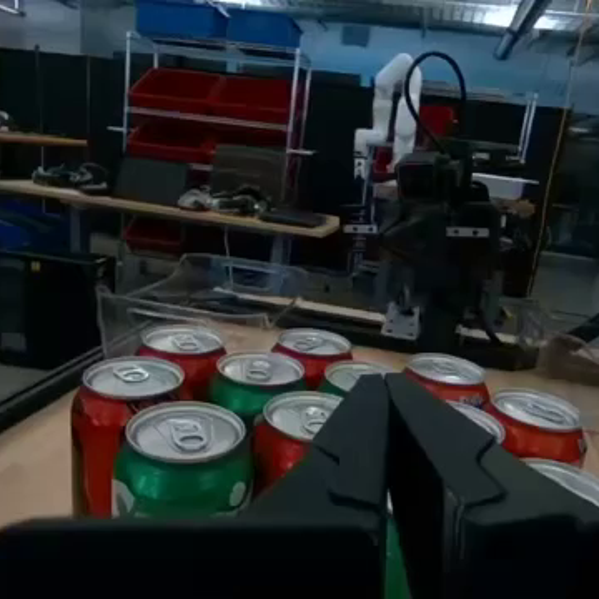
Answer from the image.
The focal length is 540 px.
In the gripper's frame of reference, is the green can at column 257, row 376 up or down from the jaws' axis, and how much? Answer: down: 96 mm
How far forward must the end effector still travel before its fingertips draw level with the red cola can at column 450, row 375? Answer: 229 mm
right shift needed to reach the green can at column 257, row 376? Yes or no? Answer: no
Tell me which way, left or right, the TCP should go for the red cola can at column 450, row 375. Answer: right
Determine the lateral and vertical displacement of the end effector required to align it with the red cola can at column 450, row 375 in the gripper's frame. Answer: right: 70 mm; down: 113 mm
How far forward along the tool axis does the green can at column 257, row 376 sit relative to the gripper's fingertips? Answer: 194 mm
